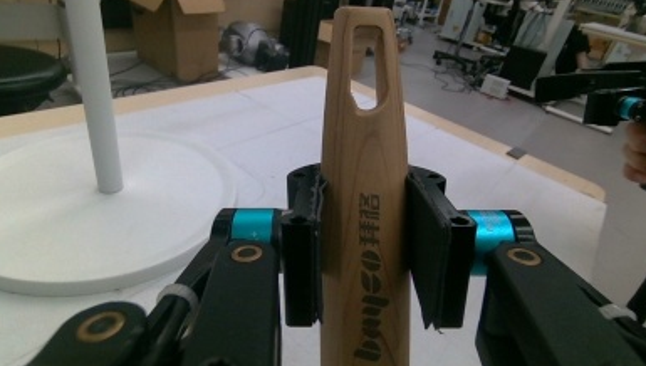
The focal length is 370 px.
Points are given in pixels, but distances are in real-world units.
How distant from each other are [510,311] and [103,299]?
25.5cm

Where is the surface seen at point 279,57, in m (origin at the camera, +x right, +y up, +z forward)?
(-0.291, 0.837, 2.432)

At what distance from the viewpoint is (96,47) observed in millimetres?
249

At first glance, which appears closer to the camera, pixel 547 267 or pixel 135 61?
pixel 547 267

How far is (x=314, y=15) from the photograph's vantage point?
1392mm

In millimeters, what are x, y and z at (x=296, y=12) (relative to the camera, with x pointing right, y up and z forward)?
(-104, 663, 1408)

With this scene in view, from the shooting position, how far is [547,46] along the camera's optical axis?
10.296ft

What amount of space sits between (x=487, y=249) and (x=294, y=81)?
0.612 metres

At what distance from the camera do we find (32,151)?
1.102 ft

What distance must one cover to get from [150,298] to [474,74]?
364.0cm

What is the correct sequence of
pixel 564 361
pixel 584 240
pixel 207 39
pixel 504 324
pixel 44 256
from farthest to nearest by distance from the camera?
1. pixel 207 39
2. pixel 584 240
3. pixel 44 256
4. pixel 504 324
5. pixel 564 361

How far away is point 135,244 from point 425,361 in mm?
218

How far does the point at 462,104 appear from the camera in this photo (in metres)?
2.707

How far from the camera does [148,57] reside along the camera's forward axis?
7.629 ft

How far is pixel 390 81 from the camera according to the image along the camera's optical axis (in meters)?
0.081

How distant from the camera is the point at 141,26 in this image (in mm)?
2231

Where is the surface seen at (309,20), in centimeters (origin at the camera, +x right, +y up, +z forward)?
(-5.1, 62.5, 139.7)

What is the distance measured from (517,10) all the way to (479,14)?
44.3 cm

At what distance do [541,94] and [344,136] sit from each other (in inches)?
13.04

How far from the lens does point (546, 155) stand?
7.094 ft

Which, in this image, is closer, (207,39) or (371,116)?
(371,116)

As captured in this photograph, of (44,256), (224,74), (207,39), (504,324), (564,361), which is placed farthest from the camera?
(224,74)
